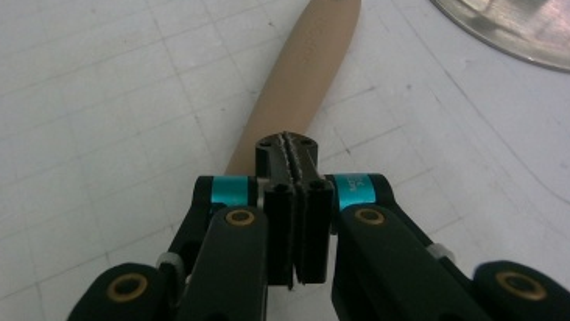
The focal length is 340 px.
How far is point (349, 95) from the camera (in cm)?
13.8
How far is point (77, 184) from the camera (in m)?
0.125
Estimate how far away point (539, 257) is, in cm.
11.4
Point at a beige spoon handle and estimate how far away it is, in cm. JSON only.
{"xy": [312, 53], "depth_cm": 11.7}
